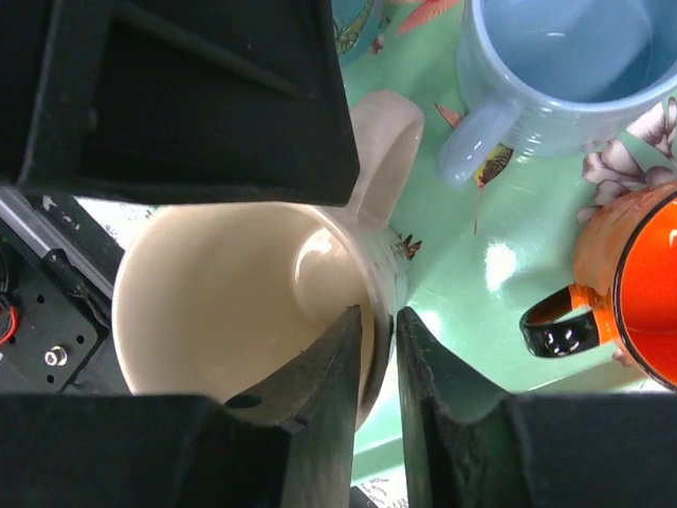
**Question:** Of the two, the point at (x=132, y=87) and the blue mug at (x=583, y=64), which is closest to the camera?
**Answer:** The point at (x=132, y=87).

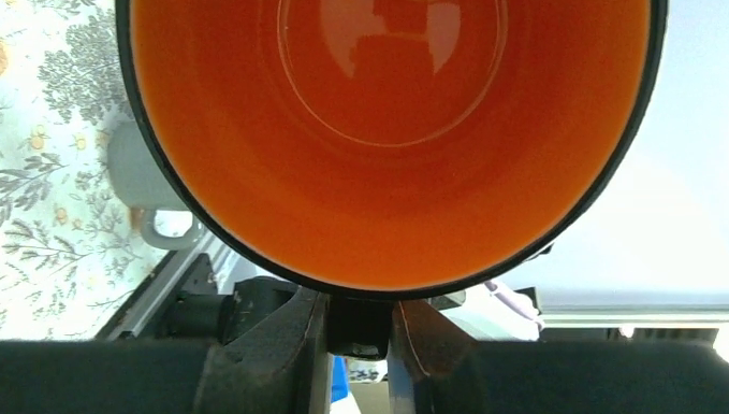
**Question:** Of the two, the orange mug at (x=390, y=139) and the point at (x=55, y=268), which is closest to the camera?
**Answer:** The orange mug at (x=390, y=139).

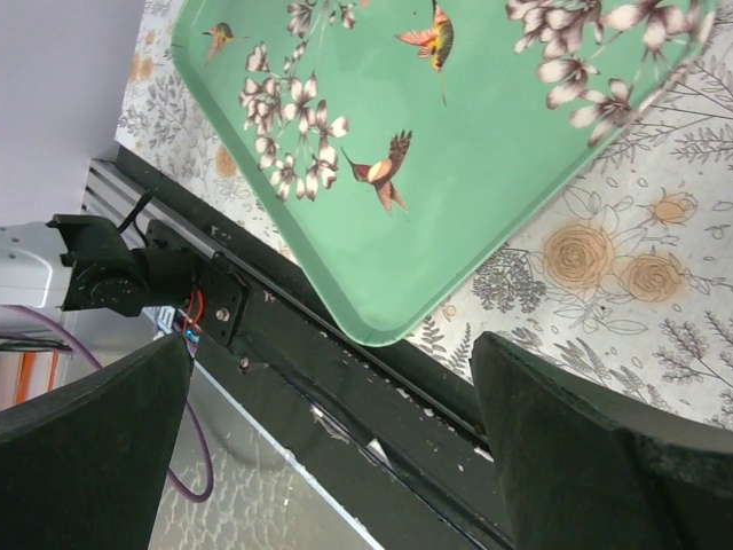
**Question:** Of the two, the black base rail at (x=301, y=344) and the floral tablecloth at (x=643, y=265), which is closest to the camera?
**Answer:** The floral tablecloth.

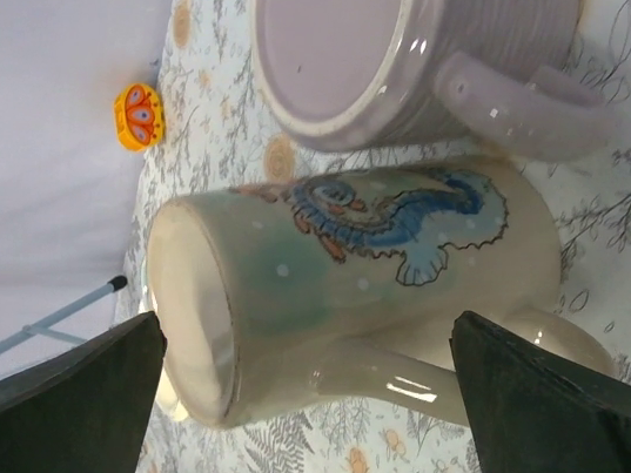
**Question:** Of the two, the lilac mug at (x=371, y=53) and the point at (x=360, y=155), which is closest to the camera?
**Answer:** The lilac mug at (x=371, y=53).

